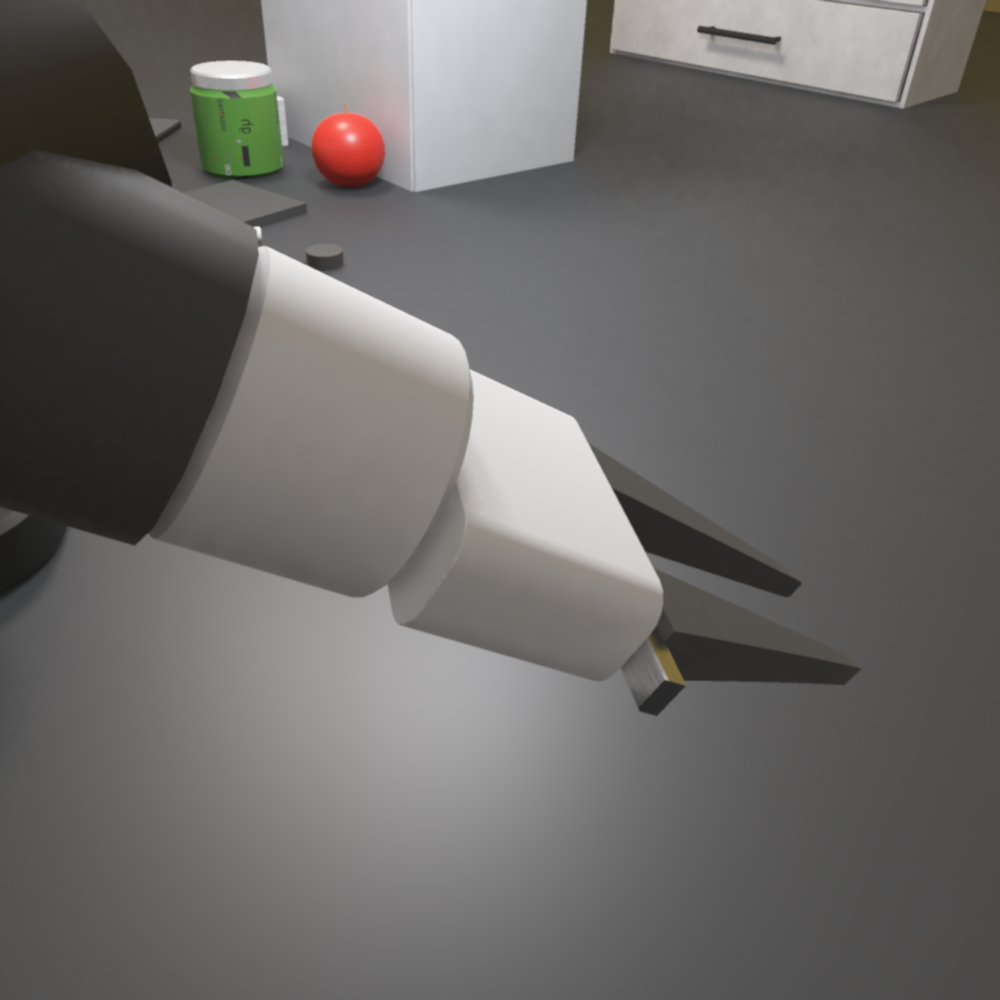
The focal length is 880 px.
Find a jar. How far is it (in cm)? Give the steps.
Location: (236, 119)
Edge pixels: (195, 124), (278, 115)
Size in pixels = √((278 - 195)² + (124 - 115)²) = 83 px
Actual size ≈ 8.4 cm
Distance from the camera = focal length · actual size / size in pixels = 880 · 8.4 / 83 = 89.1 cm
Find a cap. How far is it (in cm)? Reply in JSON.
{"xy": [324, 257], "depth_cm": 72.5}
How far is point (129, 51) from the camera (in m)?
1.492
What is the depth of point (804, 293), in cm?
73.2
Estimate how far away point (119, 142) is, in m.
0.155
